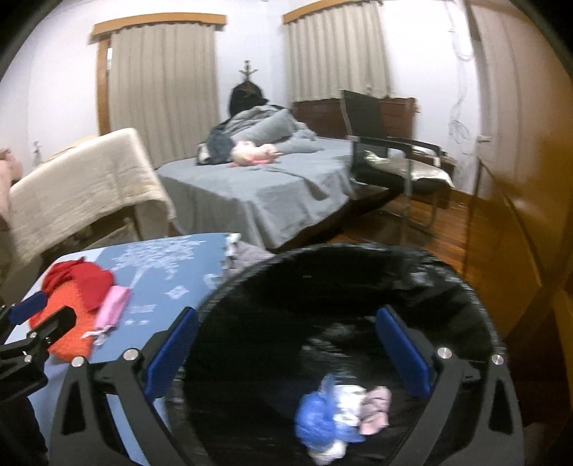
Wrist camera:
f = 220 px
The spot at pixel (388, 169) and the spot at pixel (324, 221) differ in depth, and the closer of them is the spot at pixel (388, 169).
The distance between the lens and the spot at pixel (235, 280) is twenty-seven centimetres.
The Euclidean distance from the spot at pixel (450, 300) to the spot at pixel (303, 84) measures three hundred twenty-four centimetres.
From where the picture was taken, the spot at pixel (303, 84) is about two hundred forty-eight centimetres away.
